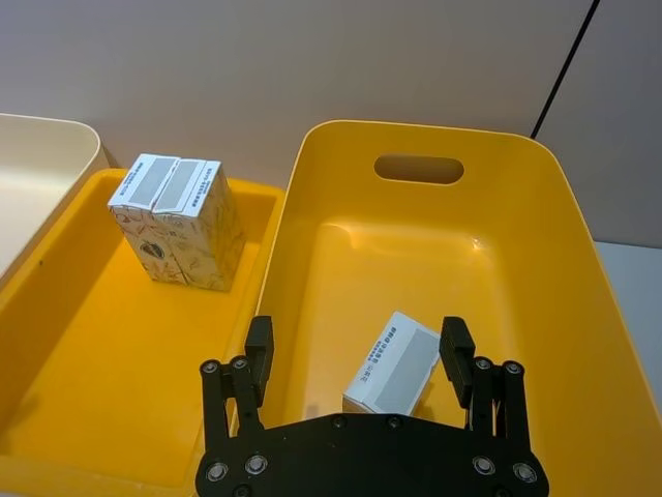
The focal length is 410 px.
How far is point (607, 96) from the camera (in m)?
0.306
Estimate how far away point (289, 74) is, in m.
0.329
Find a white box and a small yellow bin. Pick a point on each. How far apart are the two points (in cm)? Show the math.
White box: at (193, 211), depth ≈ 28.7 cm
Small yellow bin: at (430, 223), depth ≈ 41.1 cm
Gap in the image plane ≈ 19.7 cm
Depth gap = 41.1 - 28.7 = 12.4 cm
Straight-line distance = sqrt(gap in the image plane^2 + depth gap^2) = sqrt(19.7^2 + 12.4^2) = 23.3 cm
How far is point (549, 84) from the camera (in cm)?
30.7
